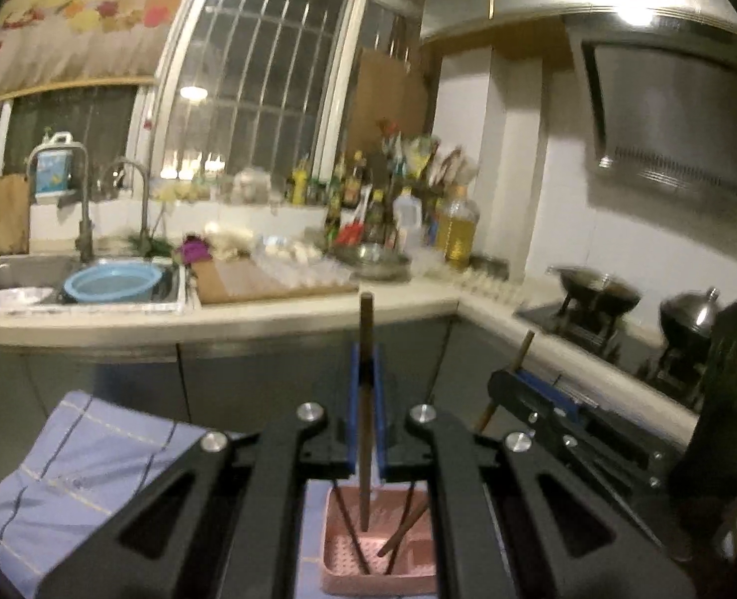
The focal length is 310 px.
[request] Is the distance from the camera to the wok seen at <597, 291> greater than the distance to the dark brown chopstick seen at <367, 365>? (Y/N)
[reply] Y
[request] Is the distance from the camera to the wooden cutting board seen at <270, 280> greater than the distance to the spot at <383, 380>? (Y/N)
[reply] Y
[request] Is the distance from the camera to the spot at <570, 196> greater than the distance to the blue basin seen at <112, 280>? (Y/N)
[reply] Y
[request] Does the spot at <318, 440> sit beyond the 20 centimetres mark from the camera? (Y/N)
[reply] N
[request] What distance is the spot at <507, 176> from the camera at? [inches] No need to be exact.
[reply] It's about 45 inches away.
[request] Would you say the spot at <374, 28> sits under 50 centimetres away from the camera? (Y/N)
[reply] N
